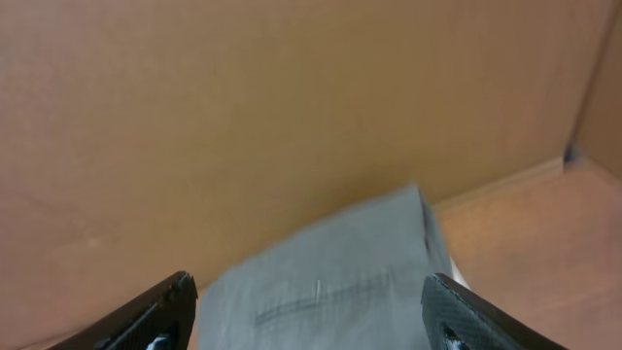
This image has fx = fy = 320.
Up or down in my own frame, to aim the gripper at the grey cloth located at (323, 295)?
down
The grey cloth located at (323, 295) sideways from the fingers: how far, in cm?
right by 1.3
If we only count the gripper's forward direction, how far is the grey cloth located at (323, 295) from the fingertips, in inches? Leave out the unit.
6.1
